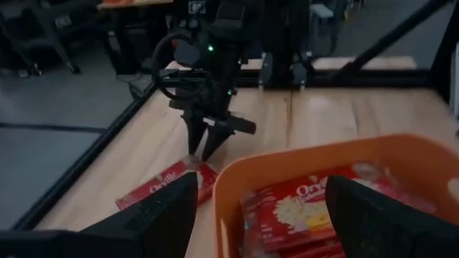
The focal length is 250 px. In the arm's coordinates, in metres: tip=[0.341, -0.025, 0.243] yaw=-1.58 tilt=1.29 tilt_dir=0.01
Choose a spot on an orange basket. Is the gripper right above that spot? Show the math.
Orange basket: at (437, 177)
Where the gripper would land: below the image
Error right in the image: about 0.216 m
Error up in the image: about 0.142 m
Image right, in the arm's axes = (cos(yaw), sin(yaw)) = (cos(-1.58), sin(-1.58)) = (-0.009, -1.000)
Image up, in the arm's axes = (-sin(yaw), cos(yaw)) = (1.000, -0.009)
Move = error right * image right + error up * image up = 0.216 * (-0.009, -1.000) + 0.142 * (1.000, -0.009) = (0.140, -0.217) m
Target = tip + move = (0.341, -0.025) + (0.140, -0.217) = (0.481, -0.242) m
Distance to move = sqrt(0.140^2 + (-0.217)^2) = 0.258 m
Lined up (within 0.02 m)? 0.258 >= 0.02, so no
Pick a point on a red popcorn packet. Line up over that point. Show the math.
Red popcorn packet: at (190, 163)
Where the gripper would land: below the image
Error right in the image: about -0.123 m
Error up in the image: about 0.281 m
Image right, in the arm's axes = (cos(yaw), sin(yaw)) = (cos(-1.58), sin(-1.58)) = (-0.009, -1.000)
Image up, in the arm's axes = (-sin(yaw), cos(yaw)) = (1.000, -0.009)
Move = error right * image right + error up * image up = -0.123 * (-0.009, -1.000) + 0.281 * (1.000, -0.009) = (0.282, 0.120) m
Target = tip + move = (0.341, -0.025) + (0.282, 0.120) = (0.623, 0.095) m
Distance to move = sqrt(0.282^2 + 0.120^2) = 0.306 m
Lined up to begin with (within 0.02 m)? 0.306 >= 0.02, so no
